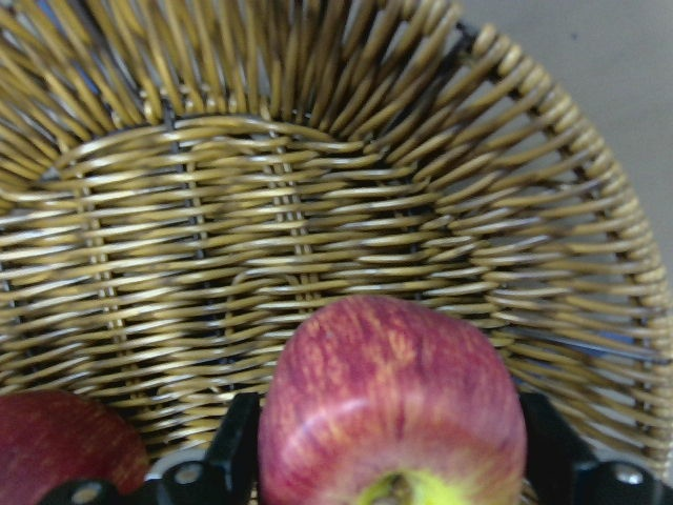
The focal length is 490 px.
**Question:** Is the point at (524, 240) nearer to the camera than the point at (475, 482), or the other way round?
**Answer:** Looks like the point at (475, 482).

**Question:** Determine whether the point at (351, 194) is located at a distance greater than 7cm from the camera.
**Answer:** Yes

**Question:** Has the point at (533, 468) got more than 7cm of space between it and the camera?
**Answer:** Yes

**Question:** what is distance of the point at (307, 380) to the camera
(in centimetres)
**Answer:** It's 10.6cm away.

**Question:** Would the point at (52, 42) be more than 29cm from the camera in this shot?
**Answer:** No

**Question:** What distance is the point at (365, 45) from the camera at? (in centimetres)
**Answer:** I'd say 11.9cm.

**Question:** What distance separates the point at (524, 240) from the point at (365, 45)? (in centimetres)
**Answer:** I'd say 7.1cm.

**Question:** How much distance lies between the point at (351, 194) and the point at (533, 468), point to point? (in centimetres)
**Answer:** My estimate is 8.9cm.

